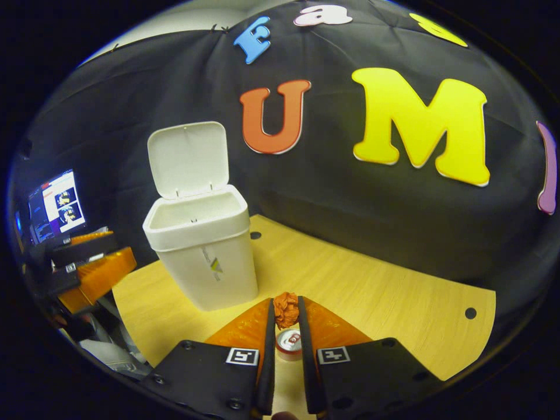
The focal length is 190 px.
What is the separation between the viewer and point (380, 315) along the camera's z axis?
0.34 metres

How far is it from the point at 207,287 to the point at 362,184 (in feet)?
1.57

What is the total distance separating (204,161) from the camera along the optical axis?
17.37 inches

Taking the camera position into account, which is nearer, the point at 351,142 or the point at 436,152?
the point at 436,152

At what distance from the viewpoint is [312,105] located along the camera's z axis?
0.46 meters

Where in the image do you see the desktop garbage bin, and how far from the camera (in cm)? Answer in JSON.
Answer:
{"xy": [202, 251], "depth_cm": 30.1}

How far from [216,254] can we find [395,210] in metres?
0.45

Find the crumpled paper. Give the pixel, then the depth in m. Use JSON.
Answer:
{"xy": [286, 309], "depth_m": 0.114}

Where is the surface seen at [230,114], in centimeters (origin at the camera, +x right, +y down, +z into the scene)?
(-21.4, -46.1, 68.3)

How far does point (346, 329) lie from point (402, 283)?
0.51 metres

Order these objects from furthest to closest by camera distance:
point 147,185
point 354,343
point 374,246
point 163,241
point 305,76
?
point 147,185 > point 374,246 > point 305,76 > point 163,241 > point 354,343

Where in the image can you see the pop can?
[289, 342]

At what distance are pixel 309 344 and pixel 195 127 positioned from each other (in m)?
0.49

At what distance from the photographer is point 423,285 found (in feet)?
1.32

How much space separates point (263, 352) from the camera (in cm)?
6.1

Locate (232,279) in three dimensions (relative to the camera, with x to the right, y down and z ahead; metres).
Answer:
(-0.103, 0.168, 0.365)

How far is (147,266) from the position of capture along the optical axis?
1.772ft

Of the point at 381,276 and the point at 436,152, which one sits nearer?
the point at 436,152

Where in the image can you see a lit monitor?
[56, 205]

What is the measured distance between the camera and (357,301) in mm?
402

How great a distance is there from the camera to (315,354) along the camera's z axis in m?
0.06
